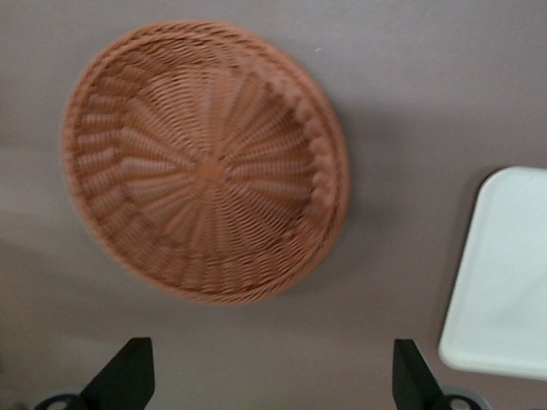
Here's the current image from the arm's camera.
will need to grip the round reddish-brown wicker basket at pixel (204,161), how wide is it
In inches, please. Return JSON.
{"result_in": 11}
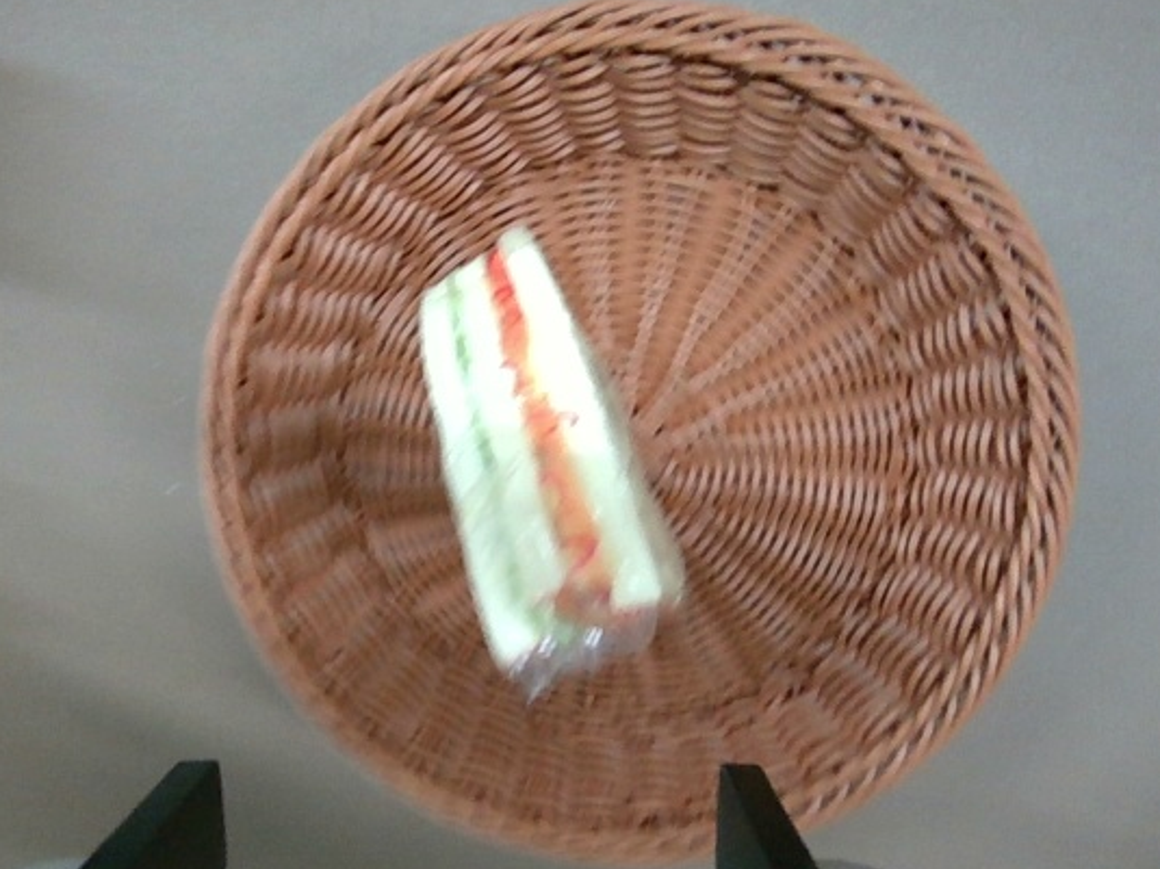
will need to grip the basket at pixel (883,258), how wide is it
In inches, please. Return JSON.
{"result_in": 11}
